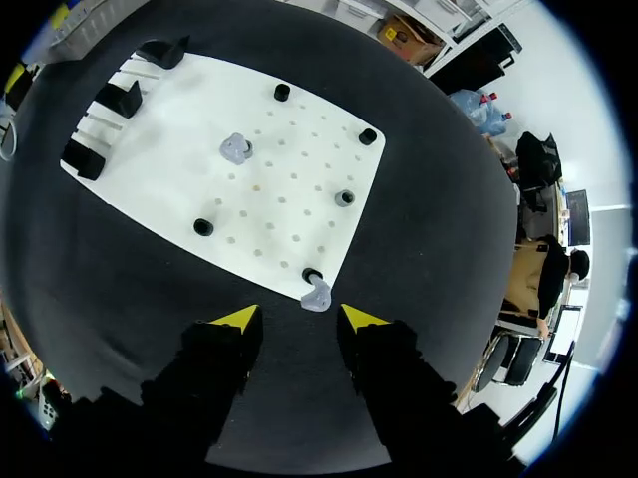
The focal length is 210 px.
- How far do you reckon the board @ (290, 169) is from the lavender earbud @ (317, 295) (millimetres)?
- roughly 89 mm
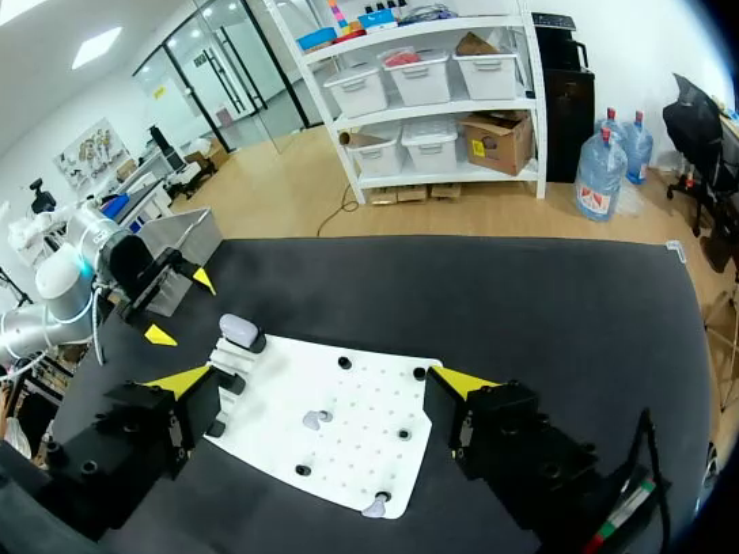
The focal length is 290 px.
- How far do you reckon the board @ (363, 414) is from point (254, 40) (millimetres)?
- roughly 3875 mm
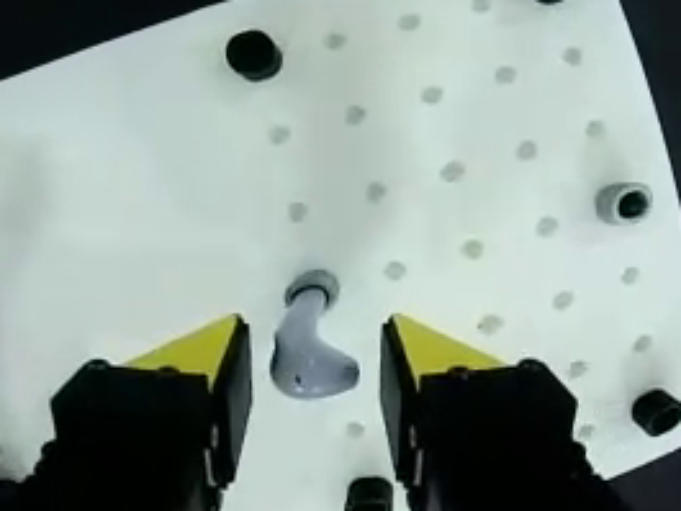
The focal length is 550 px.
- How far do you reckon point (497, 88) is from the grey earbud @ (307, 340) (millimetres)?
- roughly 76 mm
